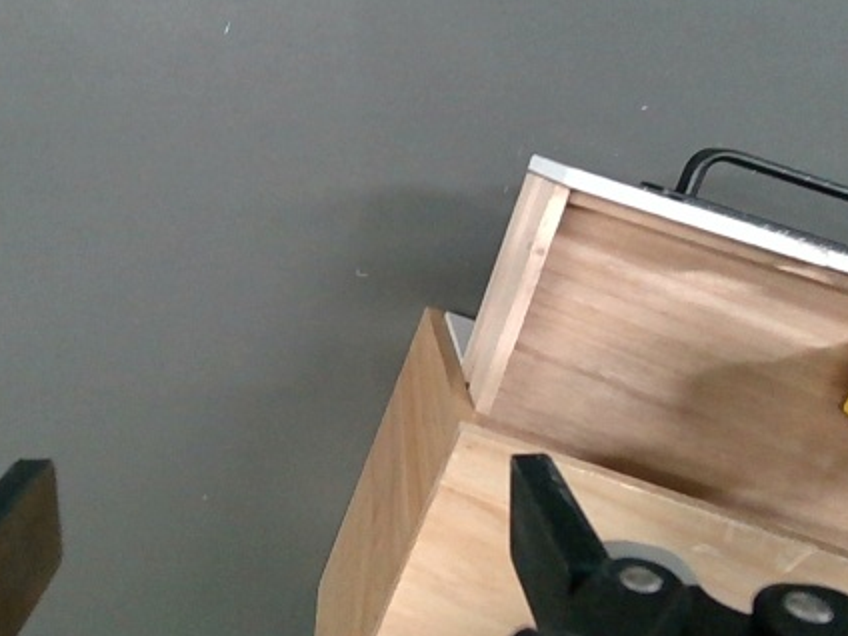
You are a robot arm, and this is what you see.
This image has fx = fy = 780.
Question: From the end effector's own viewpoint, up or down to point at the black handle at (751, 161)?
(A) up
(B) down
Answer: (A)

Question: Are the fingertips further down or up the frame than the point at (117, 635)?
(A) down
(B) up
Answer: (B)

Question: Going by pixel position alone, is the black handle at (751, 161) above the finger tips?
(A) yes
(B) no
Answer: (A)

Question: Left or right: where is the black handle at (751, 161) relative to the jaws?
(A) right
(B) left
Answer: (A)

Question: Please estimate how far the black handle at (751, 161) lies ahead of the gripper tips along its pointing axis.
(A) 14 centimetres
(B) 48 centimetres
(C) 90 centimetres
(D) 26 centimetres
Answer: (D)

